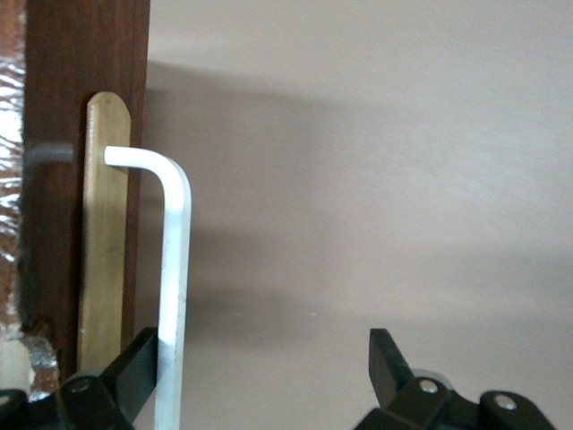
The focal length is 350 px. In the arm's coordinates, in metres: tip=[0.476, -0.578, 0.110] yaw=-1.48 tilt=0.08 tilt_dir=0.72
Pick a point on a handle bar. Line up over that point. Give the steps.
Handle bar: pixel (174, 268)
Where the gripper would land: (284, 290)
Gap right in the image ≈ -0.032 m
Gap up in the image ≈ 0.045 m
Image right, in the arm's axes = (cos(yaw), sin(yaw)) = (cos(-1.48), sin(-1.48)) = (0.091, -0.996)
Image up, in the arm's axes = (-sin(yaw), cos(yaw)) = (0.996, 0.091)
Move = gap right × image right + gap up × image up = -0.032 × (0.091, -0.996) + 0.045 × (0.996, 0.091) = (0.042, 0.036) m
Target = tip + move = (0.476, -0.578) + (0.042, 0.036) = (0.518, -0.542) m
Distance to move = √(0.042² + 0.036²) = 0.055 m
Lined up before the move (within 0.02 m)? 0.055 ≥ 0.02, so no
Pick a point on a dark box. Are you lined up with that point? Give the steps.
Dark box: pixel (55, 180)
Where the gripper would land: (284, 290)
Gap right in the image ≈ -0.065 m
Gap up in the image ≈ 0.078 m
Image right, in the arm's axes = (cos(yaw), sin(yaw)) = (cos(-1.48), sin(-1.48)) = (0.091, -0.996)
Image up, in the arm's axes = (-sin(yaw), cos(yaw)) = (0.996, 0.091)
Move = gap right × image right + gap up × image up = -0.065 × (0.091, -0.996) + 0.078 × (0.996, 0.091) = (0.072, 0.072) m
Target = tip + move = (0.476, -0.578) + (0.072, 0.072) = (0.548, -0.506) m
Distance to move = √(0.072² + 0.072²) = 0.102 m
Lined up (within 0.02 m)? 0.102 ≥ 0.02, so no
